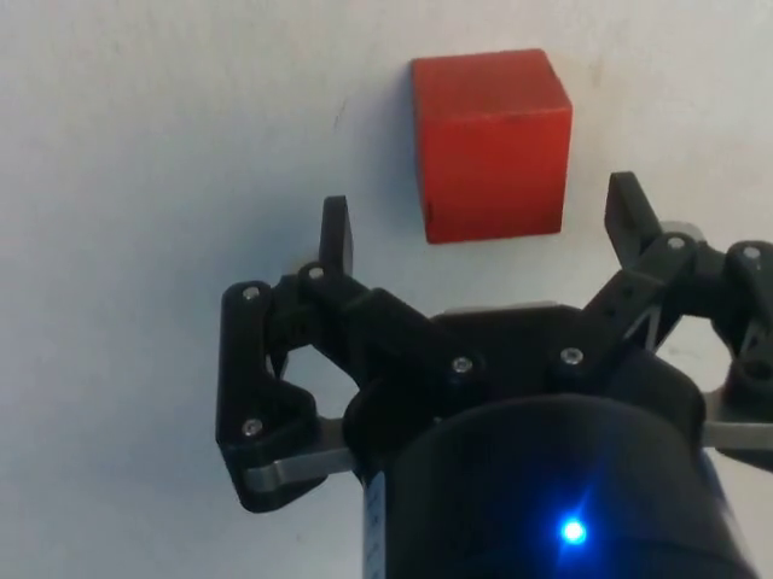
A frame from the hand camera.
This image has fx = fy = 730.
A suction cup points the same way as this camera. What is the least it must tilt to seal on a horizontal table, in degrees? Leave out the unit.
39
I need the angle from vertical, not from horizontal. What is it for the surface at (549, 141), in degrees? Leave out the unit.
88
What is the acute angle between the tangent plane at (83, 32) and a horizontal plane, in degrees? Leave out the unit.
0
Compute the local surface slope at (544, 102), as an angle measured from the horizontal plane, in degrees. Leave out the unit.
88
